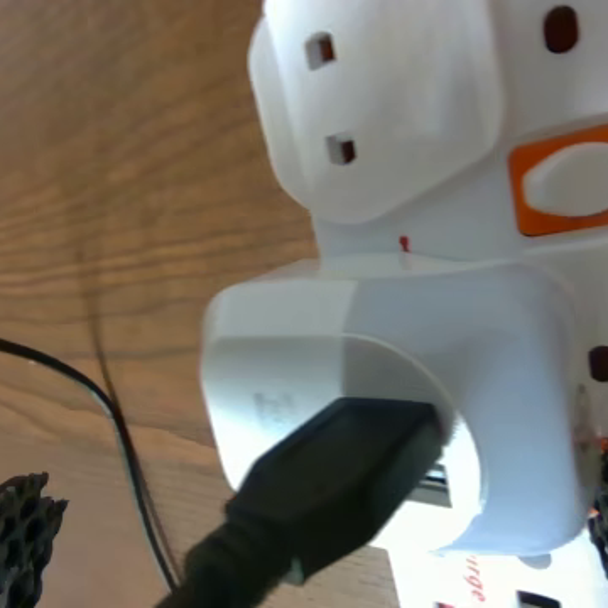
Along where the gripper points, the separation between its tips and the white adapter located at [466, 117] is 2 cm.
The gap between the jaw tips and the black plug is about 4 cm.
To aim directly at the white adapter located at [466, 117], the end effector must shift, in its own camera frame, up.
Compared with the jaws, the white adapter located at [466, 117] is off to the right.
